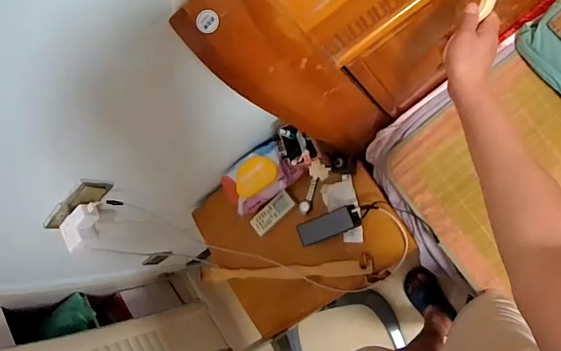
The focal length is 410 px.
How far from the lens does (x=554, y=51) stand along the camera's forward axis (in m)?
0.587

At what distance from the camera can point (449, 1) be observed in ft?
1.630

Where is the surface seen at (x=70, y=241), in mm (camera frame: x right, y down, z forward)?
(-403, 137, 687)

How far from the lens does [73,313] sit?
1047 millimetres

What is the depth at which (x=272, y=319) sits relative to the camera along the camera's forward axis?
940 millimetres

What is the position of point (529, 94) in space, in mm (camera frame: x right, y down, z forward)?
(474, -146, 659)

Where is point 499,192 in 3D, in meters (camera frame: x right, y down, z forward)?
(0.213, 0.022, 0.360)

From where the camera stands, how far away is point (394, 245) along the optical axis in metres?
0.815

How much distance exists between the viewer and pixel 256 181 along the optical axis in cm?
89.1

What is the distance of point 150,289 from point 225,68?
121.7 cm

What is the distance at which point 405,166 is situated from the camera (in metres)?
0.749

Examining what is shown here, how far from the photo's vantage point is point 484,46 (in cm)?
39.1

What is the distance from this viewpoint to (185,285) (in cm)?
149.5
